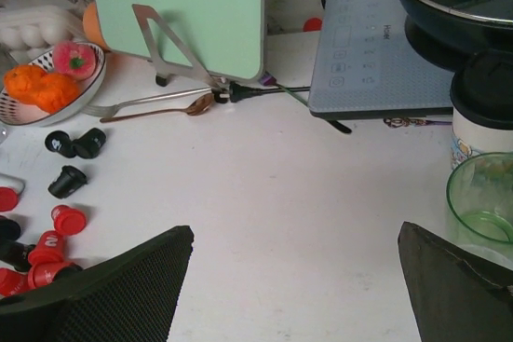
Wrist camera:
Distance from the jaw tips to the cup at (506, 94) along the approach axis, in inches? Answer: 6.5in more.
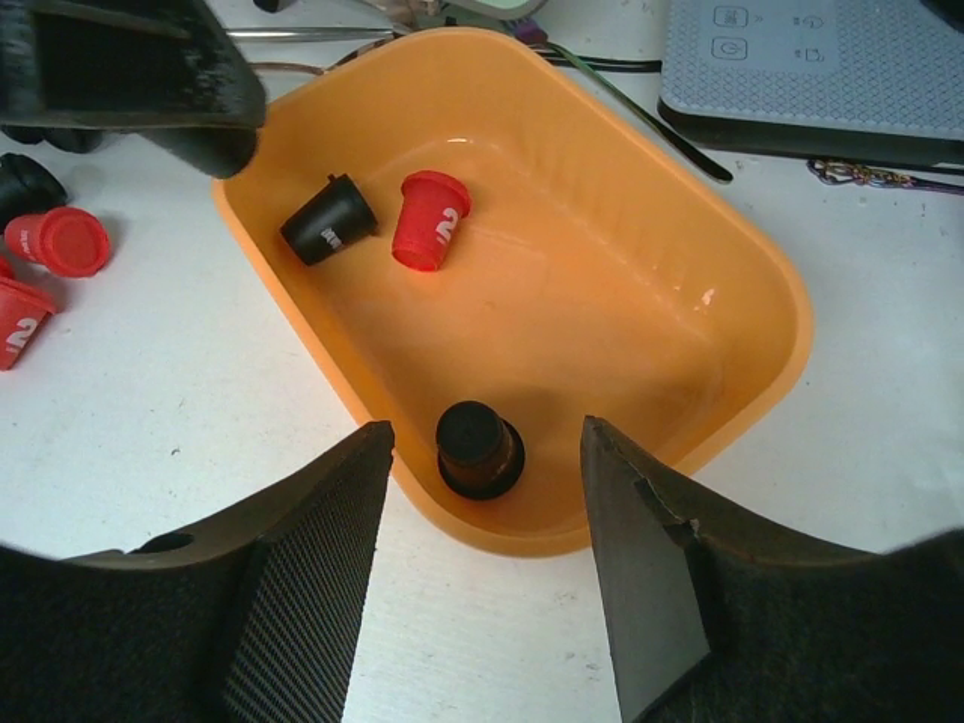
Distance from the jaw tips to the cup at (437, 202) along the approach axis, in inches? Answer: 6.4in more.
